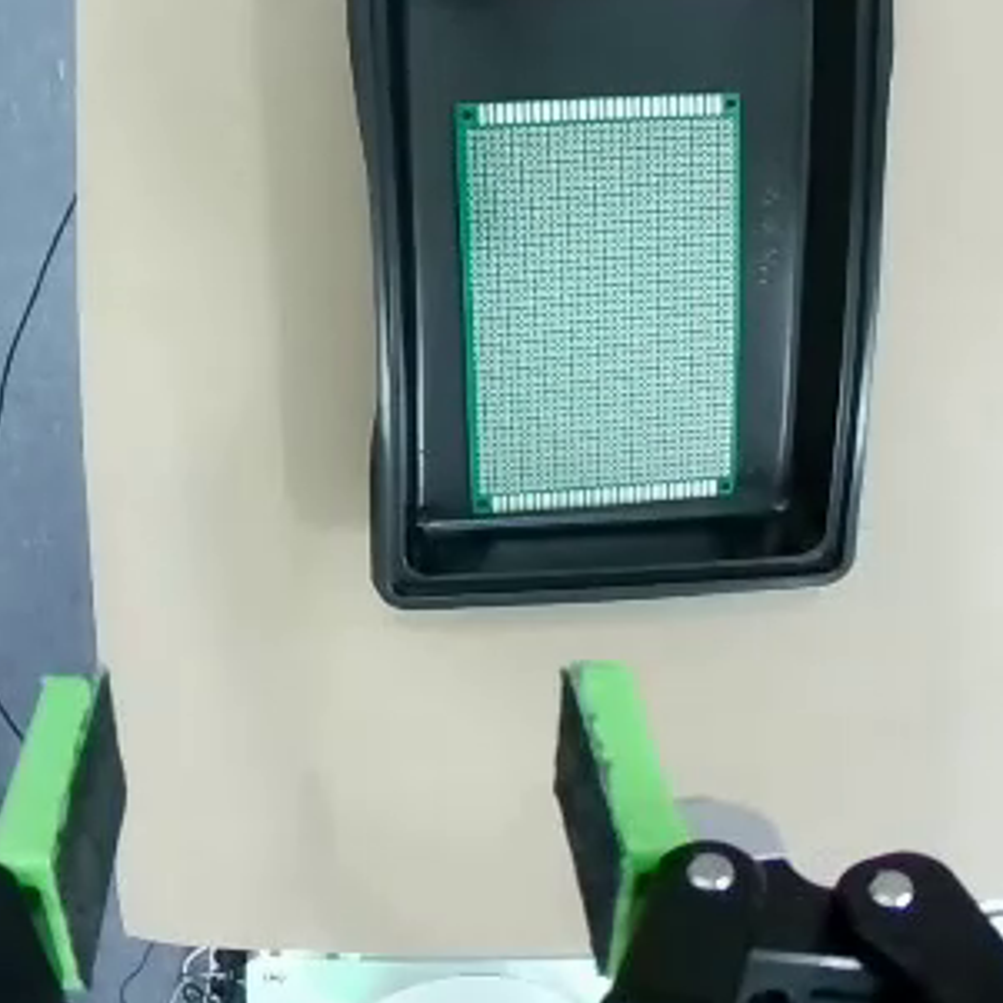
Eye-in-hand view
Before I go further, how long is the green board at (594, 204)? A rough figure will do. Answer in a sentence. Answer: I'd put the green board at (594, 204) at 117 mm.
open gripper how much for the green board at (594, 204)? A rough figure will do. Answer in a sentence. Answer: It measures about 79 mm.
